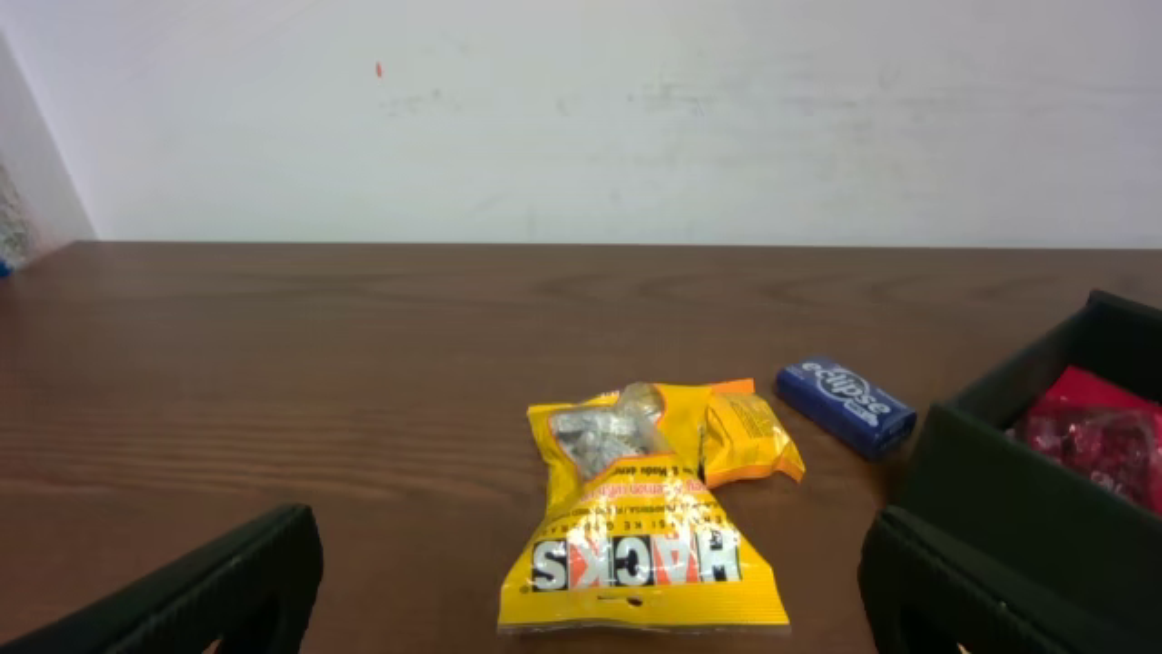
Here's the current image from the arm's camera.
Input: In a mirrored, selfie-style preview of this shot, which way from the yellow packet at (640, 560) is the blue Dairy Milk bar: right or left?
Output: Left.
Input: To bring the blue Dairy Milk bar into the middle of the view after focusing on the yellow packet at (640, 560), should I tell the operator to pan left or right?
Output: Right.
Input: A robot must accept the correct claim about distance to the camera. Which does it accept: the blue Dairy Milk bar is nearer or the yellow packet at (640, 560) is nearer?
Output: The yellow packet is nearer.
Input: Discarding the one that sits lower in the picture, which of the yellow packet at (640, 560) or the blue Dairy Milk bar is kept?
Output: The blue Dairy Milk bar.
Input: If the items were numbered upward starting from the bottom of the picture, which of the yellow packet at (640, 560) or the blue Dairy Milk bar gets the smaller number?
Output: The yellow packet.
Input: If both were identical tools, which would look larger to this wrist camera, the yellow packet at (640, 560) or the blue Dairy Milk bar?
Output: The yellow packet.
